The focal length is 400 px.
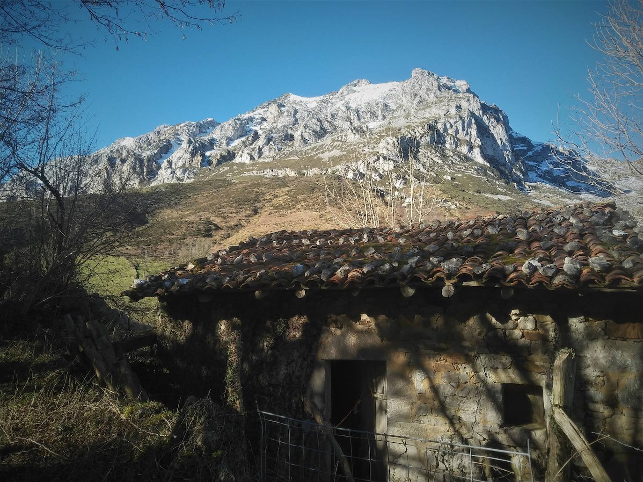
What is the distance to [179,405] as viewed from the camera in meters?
6.58

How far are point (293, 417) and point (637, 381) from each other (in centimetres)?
420

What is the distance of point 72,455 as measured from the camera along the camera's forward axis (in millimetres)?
3941

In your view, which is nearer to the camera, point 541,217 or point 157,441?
point 157,441

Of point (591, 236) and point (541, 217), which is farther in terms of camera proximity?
point (541, 217)

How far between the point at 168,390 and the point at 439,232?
548cm

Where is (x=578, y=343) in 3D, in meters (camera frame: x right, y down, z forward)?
(2.94, 1.17, 4.57)

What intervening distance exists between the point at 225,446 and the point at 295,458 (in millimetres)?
1669

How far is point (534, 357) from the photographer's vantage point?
4.71 meters

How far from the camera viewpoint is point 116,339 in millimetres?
8742

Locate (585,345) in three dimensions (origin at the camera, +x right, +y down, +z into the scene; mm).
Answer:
(2995, 1190, 4535)

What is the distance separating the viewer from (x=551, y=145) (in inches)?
328

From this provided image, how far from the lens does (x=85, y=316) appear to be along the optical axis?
8664 millimetres

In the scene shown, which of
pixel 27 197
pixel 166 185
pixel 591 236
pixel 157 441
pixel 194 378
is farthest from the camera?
pixel 166 185

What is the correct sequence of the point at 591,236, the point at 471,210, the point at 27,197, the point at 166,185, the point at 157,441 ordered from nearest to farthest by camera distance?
1. the point at 157,441
2. the point at 591,236
3. the point at 27,197
4. the point at 471,210
5. the point at 166,185

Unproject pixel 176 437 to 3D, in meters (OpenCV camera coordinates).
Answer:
(-1.54, 2.09, 4.24)

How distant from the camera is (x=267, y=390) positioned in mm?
5867

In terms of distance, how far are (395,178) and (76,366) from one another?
105 ft

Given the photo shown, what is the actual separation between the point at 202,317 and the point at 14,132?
17.0ft

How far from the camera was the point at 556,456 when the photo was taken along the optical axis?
3.43 m

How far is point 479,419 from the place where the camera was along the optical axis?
4816mm

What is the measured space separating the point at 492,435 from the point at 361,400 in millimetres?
2075
